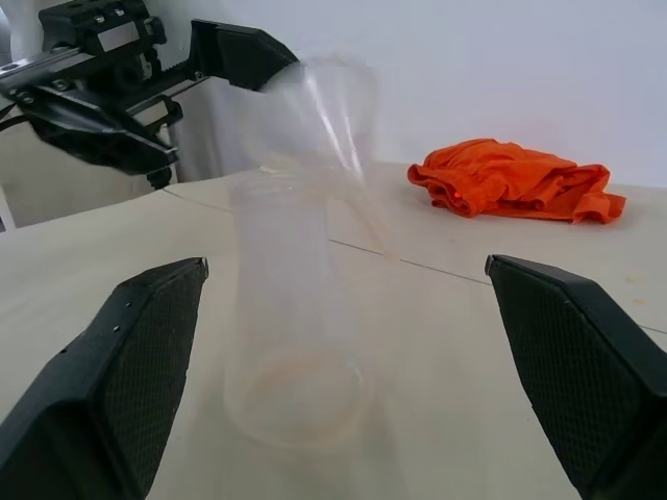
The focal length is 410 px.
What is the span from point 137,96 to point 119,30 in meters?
0.03

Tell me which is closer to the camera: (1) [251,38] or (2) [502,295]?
(2) [502,295]

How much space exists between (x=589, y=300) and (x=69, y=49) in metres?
0.21

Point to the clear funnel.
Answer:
[321,109]

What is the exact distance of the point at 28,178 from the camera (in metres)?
0.90

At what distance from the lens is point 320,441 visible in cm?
20.6

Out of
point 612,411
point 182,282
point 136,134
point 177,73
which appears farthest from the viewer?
point 177,73

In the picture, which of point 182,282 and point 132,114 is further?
point 132,114

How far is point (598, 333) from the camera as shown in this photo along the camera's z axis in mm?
63

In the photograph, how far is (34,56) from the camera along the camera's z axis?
169mm

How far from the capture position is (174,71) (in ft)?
0.72

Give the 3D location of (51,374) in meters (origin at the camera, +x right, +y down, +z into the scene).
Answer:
(-0.039, 0.018, 0.057)

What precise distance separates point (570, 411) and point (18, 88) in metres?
0.21

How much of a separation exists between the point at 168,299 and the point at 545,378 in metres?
0.07

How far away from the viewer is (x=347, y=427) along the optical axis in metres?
0.21

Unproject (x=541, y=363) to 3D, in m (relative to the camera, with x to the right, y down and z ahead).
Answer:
(0.041, 0.022, 0.078)

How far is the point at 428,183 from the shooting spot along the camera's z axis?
575 millimetres

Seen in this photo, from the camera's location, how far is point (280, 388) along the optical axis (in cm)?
24.5
